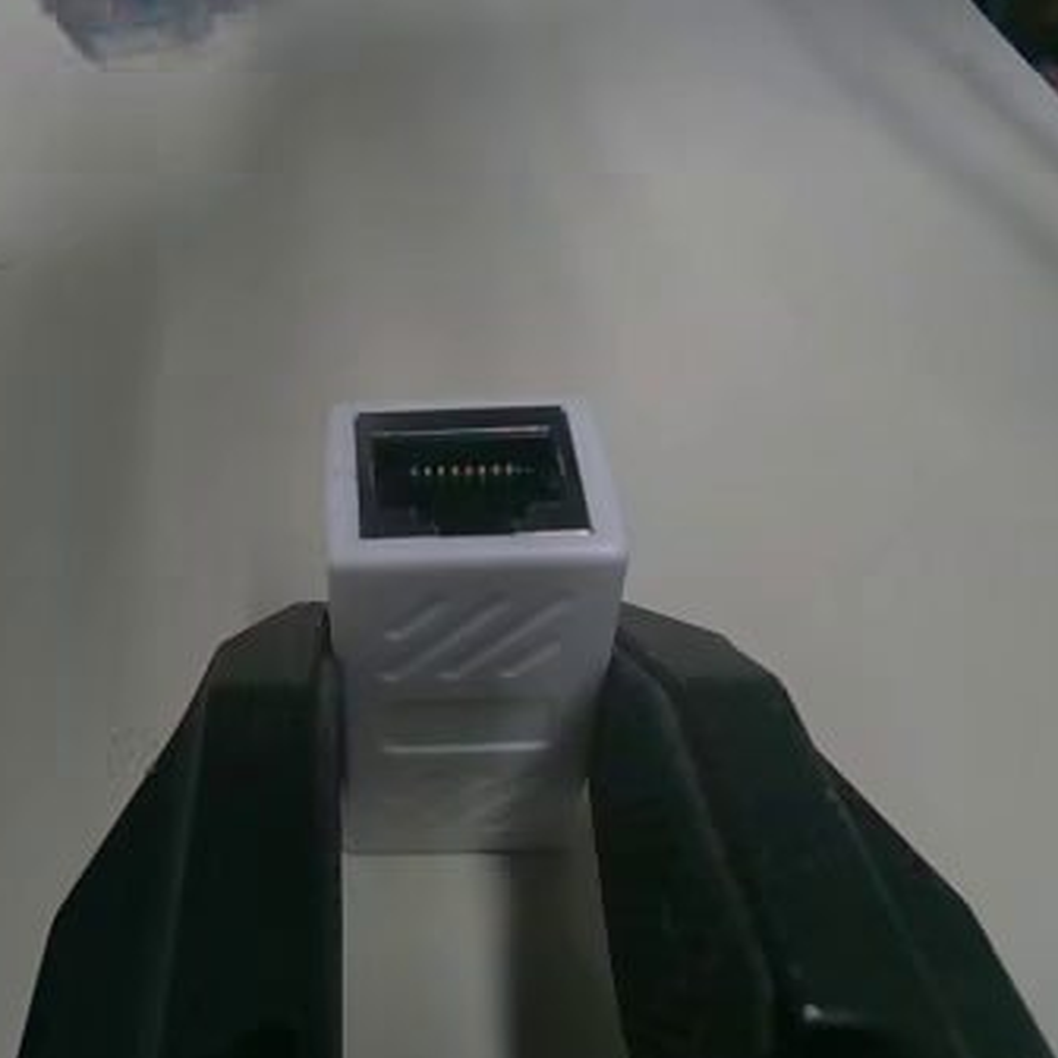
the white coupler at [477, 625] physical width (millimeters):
19
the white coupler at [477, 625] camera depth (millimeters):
85
